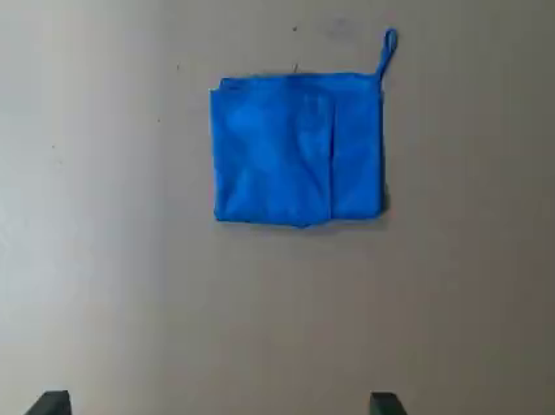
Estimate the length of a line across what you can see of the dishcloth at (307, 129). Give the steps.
Physical span ≈ 17.2 cm
Edge pixels: (211, 135), (383, 126)
Span in the image = √((383 − 211)² + (135 − 126)²) = 172 px
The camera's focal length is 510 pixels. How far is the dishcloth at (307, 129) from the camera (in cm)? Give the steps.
Depth = focal length × physical span ÷ span in the image = 510 × 17.2 ÷ 172 = 51.0 cm
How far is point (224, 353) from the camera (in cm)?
56.3
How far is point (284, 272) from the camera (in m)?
0.542
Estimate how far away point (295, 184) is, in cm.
51.0
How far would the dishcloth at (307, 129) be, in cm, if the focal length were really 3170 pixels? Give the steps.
Depth = focal length × physical span ÷ span in the image = 3170 × 17.2 ÷ 172 = 317.0 cm
